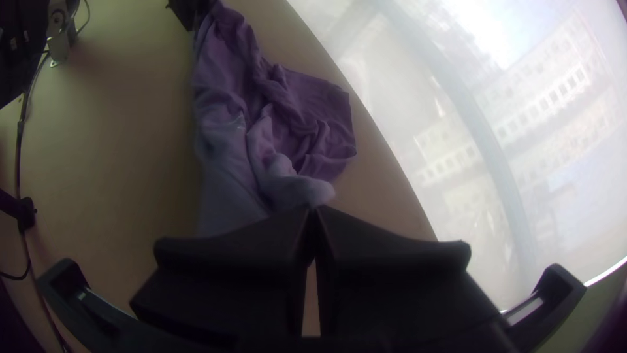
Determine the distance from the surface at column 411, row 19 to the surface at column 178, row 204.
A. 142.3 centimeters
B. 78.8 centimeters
B
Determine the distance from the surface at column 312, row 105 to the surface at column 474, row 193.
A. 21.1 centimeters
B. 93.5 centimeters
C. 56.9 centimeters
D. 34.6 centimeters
C
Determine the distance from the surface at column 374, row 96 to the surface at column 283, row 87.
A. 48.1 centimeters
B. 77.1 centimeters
A
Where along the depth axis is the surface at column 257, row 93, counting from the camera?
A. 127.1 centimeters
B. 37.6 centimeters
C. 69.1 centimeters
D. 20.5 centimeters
B
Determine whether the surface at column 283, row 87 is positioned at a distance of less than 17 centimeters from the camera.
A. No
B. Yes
A
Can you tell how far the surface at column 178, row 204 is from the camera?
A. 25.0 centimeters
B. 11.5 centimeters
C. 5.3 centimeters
A
